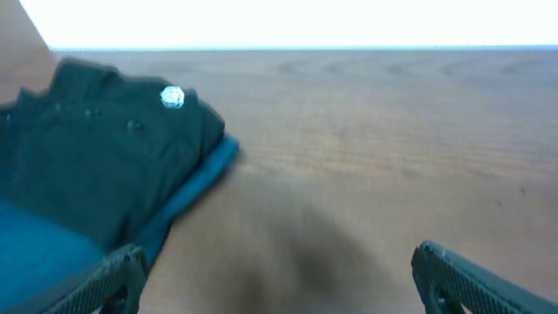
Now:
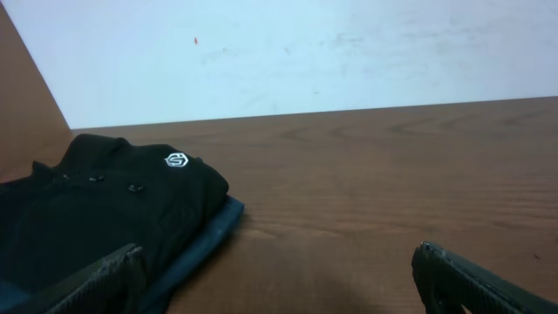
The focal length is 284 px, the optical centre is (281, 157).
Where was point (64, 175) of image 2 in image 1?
[58, 106]
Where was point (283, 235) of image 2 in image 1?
[276, 172]
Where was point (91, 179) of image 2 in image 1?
[88, 112]
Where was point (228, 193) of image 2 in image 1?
[225, 130]
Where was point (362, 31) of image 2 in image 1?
out of view
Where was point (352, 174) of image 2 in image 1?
[346, 115]
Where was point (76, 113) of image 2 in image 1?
[53, 29]
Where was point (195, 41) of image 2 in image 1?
out of view
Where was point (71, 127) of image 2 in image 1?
[49, 47]
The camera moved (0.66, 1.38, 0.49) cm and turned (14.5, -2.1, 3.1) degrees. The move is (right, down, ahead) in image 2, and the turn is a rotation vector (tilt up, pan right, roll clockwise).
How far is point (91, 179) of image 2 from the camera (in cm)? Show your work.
Match in image 1: (88, 112)
Lens distortion: small
With the camera's turn undone = (88, 112) rotated by (-14.5, 2.1, -3.1) degrees = (103, 194)
Disparity in y = 194 − 179 = 15 px
Pixels from centre = 194 − 157 = 37 px
Depth = (focal length × move down − pixels from centre × move ahead) ÷ disparity = (284 × 1.38 − 37 × 0.49) ÷ 15 = (391.92 − 18.13) ÷ 15 = 373.79 ÷ 15 = 24.9 cm
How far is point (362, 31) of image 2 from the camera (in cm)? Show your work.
Match in image 1: out of view, so can't triangulate
Estimated depth ≈ 51.7 cm
